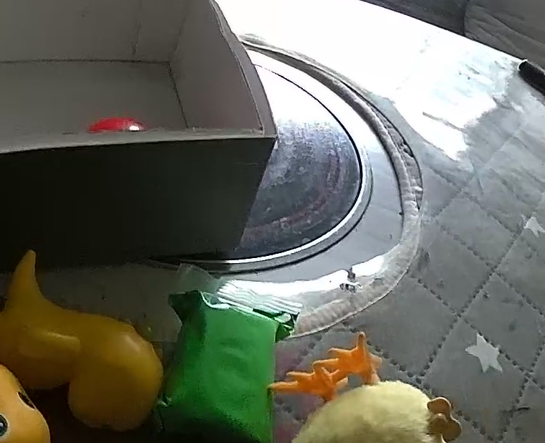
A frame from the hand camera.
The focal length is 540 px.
**depth from camera for the spot at pixel column 69, row 435**
7.0 inches, roughly.

**Which sits further from the lens, the spot at pixel column 527, row 316 or the spot at pixel column 212, row 314?**
Probably the spot at pixel column 527, row 316.

**I want to know how far the spot at pixel column 54, row 94 is from the spot at pixel column 39, row 313.**
7.6 inches

**Which is at less depth: the spot at pixel column 54, row 94 or the spot at pixel column 359, row 54?**
The spot at pixel column 54, row 94 is nearer.

**The spot at pixel column 116, row 62 is how far from the camera?**
Roughly 14.3 inches from the viewpoint.

**What distance separates the spot at pixel column 39, row 313 from the camera?**
About 6.9 inches.

